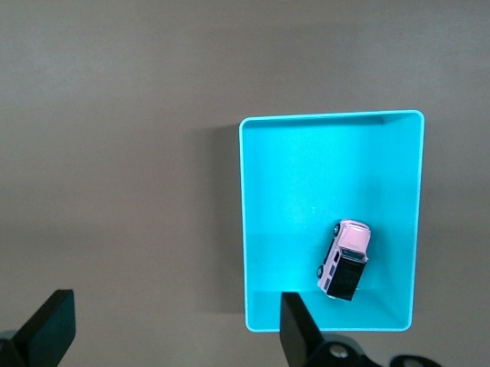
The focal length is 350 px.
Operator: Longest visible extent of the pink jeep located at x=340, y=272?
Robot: 12.7 cm
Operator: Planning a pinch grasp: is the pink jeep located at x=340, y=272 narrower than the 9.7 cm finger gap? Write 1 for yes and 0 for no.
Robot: 1
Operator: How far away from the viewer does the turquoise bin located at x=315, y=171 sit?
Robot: 57.1 cm
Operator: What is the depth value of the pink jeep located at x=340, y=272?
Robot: 54.5 cm
